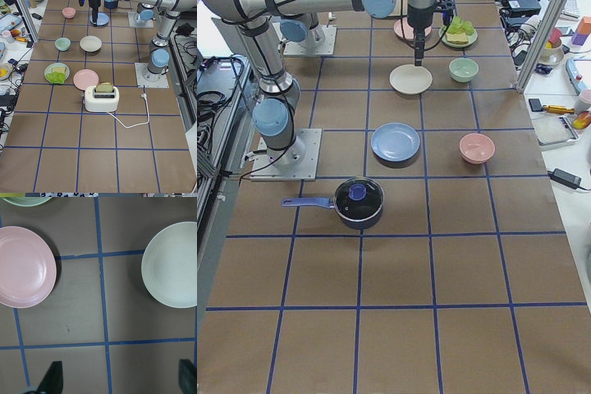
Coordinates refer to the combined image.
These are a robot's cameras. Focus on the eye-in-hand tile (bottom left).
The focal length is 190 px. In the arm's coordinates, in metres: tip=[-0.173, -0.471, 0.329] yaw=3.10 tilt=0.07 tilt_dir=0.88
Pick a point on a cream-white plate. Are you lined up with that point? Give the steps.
Cream-white plate: at (184, 264)
Going straight down, the gripper lands at: (116, 296)
Offset right in the picture ~ 0.165 m
Offset up in the picture ~ 0.079 m
Picture right, in the arm's axes = (cos(yaw), sin(yaw)) = (cos(3.10), sin(3.10)) = (-0.999, 0.042)
Picture up, in the arm's axes = (-sin(yaw), cos(yaw)) = (-0.042, -0.999)
Move = offset right * picture right + offset up * picture up = 0.165 * (-0.999, 0.042) + 0.079 * (-0.042, -0.999) = (-0.168, -0.072) m
Goal = tip + move = (-0.173, -0.471) + (-0.168, -0.072) = (-0.341, -0.543) m
Distance to move = sqrt((-0.168)**2 + (-0.072)**2) = 0.183 m
Lined up (within 0.02 m)? 0.183 >= 0.02, so no
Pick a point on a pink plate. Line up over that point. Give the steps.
Pink plate: at (17, 265)
Going straight down, the gripper lands at: (116, 296)
Offset right in the picture ~ -0.251 m
Offset up in the picture ~ 0.082 m
Picture right, in the arm's axes = (cos(yaw), sin(yaw)) = (cos(3.10), sin(3.10)) = (-0.999, 0.042)
Picture up, in the arm's axes = (-sin(yaw), cos(yaw)) = (-0.042, -0.999)
Move = offset right * picture right + offset up * picture up = -0.251 * (-0.999, 0.042) + 0.082 * (-0.042, -0.999) = (0.247, -0.092) m
Goal = tip + move = (-0.173, -0.471) + (0.247, -0.092) = (0.074, -0.563) m
Distance to move = sqrt(0.247**2 + (-0.092)**2) = 0.264 m
Already lined up (within 0.02 m)? 0.264 >= 0.02, so no
